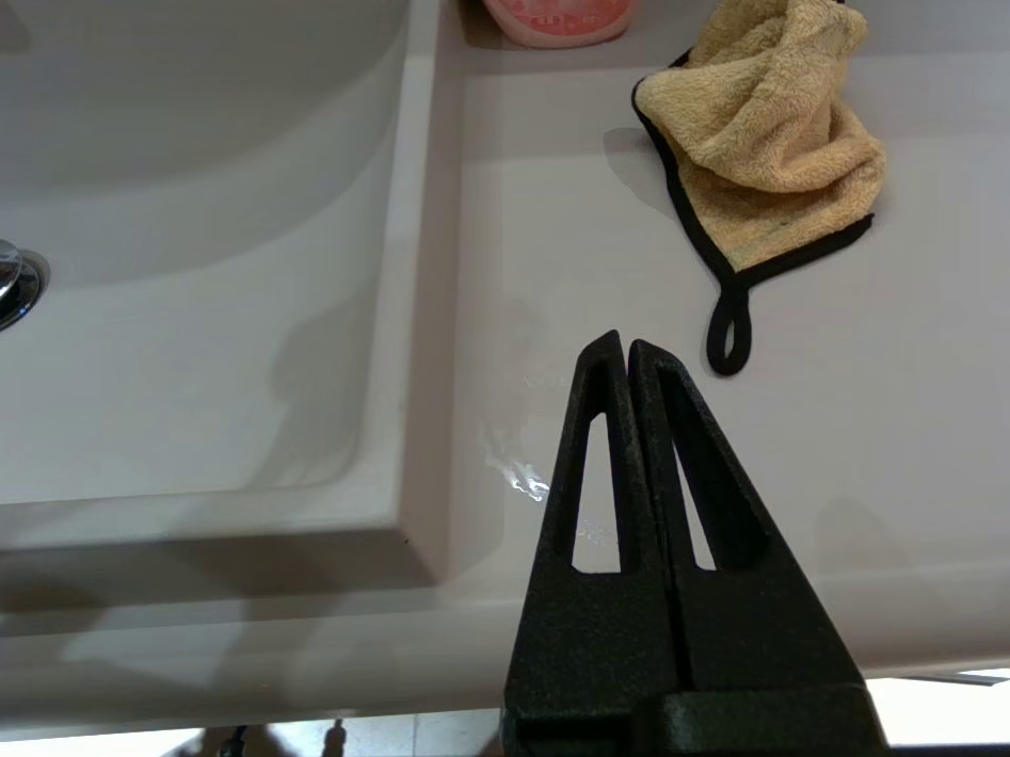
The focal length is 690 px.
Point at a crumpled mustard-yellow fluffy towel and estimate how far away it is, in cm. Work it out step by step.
Pixel: (767, 160)
Opposite edges: (674, 203), (880, 142)
Size in the image = √((880 − 674)² + (203 − 142)²) = 215 px
Physical size ≈ 10.4 cm
Depth = focal length × physical size ÷ size in the image = 690 × 10.4 ÷ 215 = 33.4 cm
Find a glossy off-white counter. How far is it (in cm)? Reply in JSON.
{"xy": [962, 425], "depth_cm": 28.7}
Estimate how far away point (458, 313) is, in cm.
32.2
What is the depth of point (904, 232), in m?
0.343
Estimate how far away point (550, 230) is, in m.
0.350
